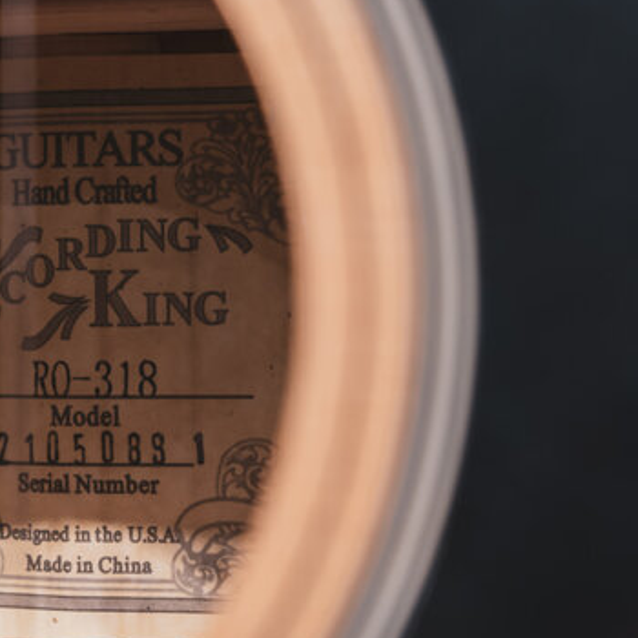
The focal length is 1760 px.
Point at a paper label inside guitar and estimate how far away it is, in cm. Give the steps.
Location: (51, 345)
Opposite edges: (30, 635), (73, 61)
Size in pixels = sqrt((73 - 30)^2 + (635 - 61)^2) = 576 px
True size ≈ 6.5 cm
Depth = focal length * true size / size in pixels = 1760 * 6.5 / 576 = 19.9 cm
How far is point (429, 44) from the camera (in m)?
0.135
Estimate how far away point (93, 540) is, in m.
0.198
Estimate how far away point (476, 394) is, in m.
0.135
